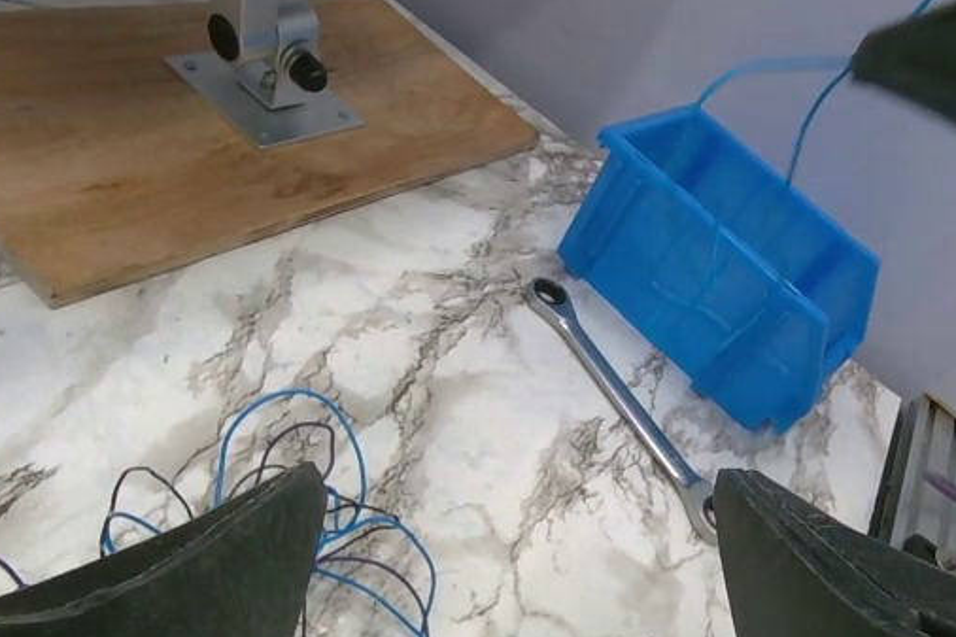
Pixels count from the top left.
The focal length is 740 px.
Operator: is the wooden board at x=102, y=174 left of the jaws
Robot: Yes.
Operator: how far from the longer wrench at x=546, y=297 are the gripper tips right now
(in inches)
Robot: 16.2
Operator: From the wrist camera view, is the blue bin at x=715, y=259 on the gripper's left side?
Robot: No.
